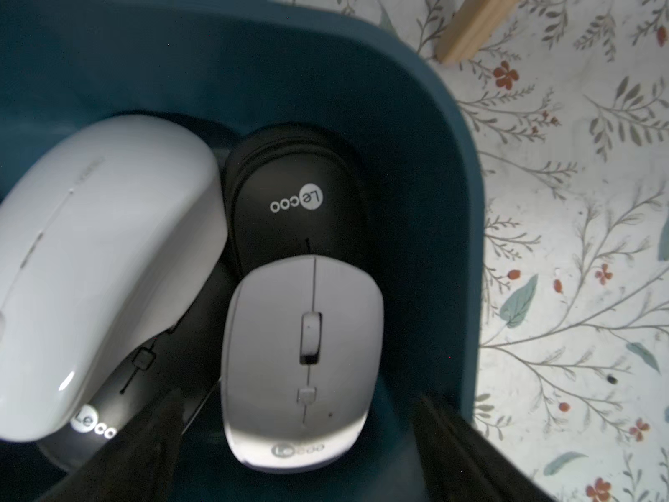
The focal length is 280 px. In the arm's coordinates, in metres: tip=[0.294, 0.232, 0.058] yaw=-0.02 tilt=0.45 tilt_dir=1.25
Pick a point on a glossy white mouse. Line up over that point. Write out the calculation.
Glossy white mouse: at (77, 269)
Where the gripper would land: (303, 406)
Gap right in the image ~ -0.065 m
Gap up in the image ~ 0.045 m
Image right, in the arm's axes = (cos(yaw), sin(yaw)) = (cos(-0.02), sin(-0.02)) = (1.000, -0.020)
Image up, in the arm's axes = (-sin(yaw), cos(yaw)) = (0.020, 1.000)
Move = gap right * image right + gap up * image up = -0.065 * (1.000, -0.020) + 0.045 * (0.020, 1.000) = (-0.064, 0.046) m
Goal = tip + move = (0.294, 0.232) + (-0.064, 0.046) = (0.230, 0.278) m
Distance to move = sqrt((-0.064)**2 + 0.046**2) = 0.079 m
Lined up to begin with (within 0.02 m)? 0.079 >= 0.02, so no
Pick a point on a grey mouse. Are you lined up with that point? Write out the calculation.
Grey mouse: at (303, 347)
Where the gripper would land: (303, 406)
Gap right in the image ~ 0.000 m
Gap up in the image ~ 0.019 m
Image right, in the arm's axes = (cos(yaw), sin(yaw)) = (cos(-0.02), sin(-0.02)) = (1.000, -0.020)
Image up, in the arm's axes = (-sin(yaw), cos(yaw)) = (0.020, 1.000)
Move = gap right * image right + gap up * image up = 0.000 * (1.000, -0.020) + 0.019 * (0.020, 1.000) = (0.000, 0.019) m
Goal = tip + move = (0.294, 0.232) + (0.000, 0.019) = (0.294, 0.251) m
Distance to move = sqrt(0.000**2 + 0.019**2) = 0.019 m
Lined up (within 0.02 m)? 0.019 < 0.02, so yes
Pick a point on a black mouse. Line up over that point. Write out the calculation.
Black mouse: at (156, 378)
Where the gripper would land: (303, 406)
Gap right in the image ~ -0.052 m
Gap up in the image ~ 0.004 m
Image right, in the arm's axes = (cos(yaw), sin(yaw)) = (cos(-0.02), sin(-0.02)) = (1.000, -0.020)
Image up, in the arm's axes = (-sin(yaw), cos(yaw)) = (0.020, 1.000)
Move = gap right * image right + gap up * image up = -0.052 * (1.000, -0.020) + 0.004 * (0.020, 1.000) = (-0.052, 0.005) m
Goal = tip + move = (0.294, 0.232) + (-0.052, 0.005) = (0.242, 0.237) m
Distance to move = sqrt((-0.052)**2 + 0.005**2) = 0.052 m
Lined up to begin with (within 0.02 m)? 0.052 >= 0.02, so no
